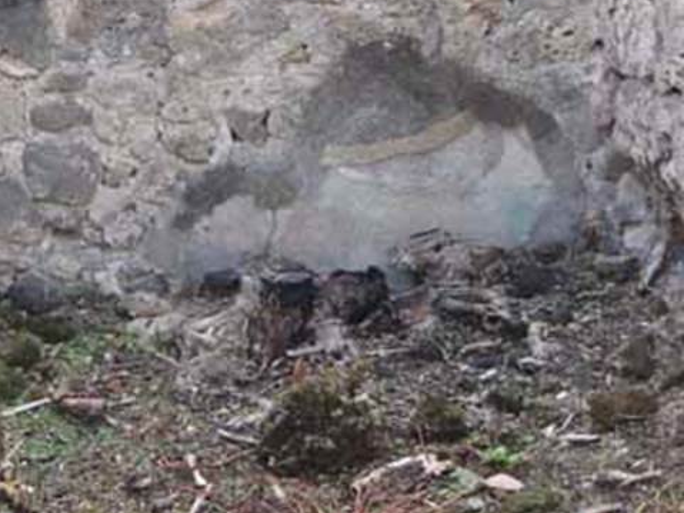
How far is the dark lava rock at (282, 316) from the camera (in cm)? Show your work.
Opposite edges: (291, 270), (271, 363)
Real size ~ 24.8 cm
Size in the image = sqrt((291 - 271)**2 + (363 - 270)**2) = 95 px
Focal length ~ 1670 px
Distance = focal length * real size / size in the image = 1670 * 24.8 / 95 = 436.0 cm
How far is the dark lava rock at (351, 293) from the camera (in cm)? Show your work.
Opposite edges: (321, 296), (390, 296)
Real size ~ 18.2 cm
Size in the image = 390 - 321 = 69 px
Distance = focal length * real size / size in the image = 1670 * 18.2 / 69 = 440.5 cm
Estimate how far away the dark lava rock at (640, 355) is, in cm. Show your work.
Opposite edges: (638, 335), (638, 381)
Real size ~ 10.6 cm
Size in the image = 381 - 335 = 46 px
Distance = focal length * real size / size in the image = 1670 * 10.6 / 46 = 384.8 cm
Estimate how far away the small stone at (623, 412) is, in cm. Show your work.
Opposite edges: (588, 414), (658, 401)
Real size ~ 15.0 cm
Size in the image = sqrt((658 - 588)**2 + (414 - 401)**2) = 71 px
Distance = focal length * real size / size in the image = 1670 * 15.0 / 71 = 352.8 cm
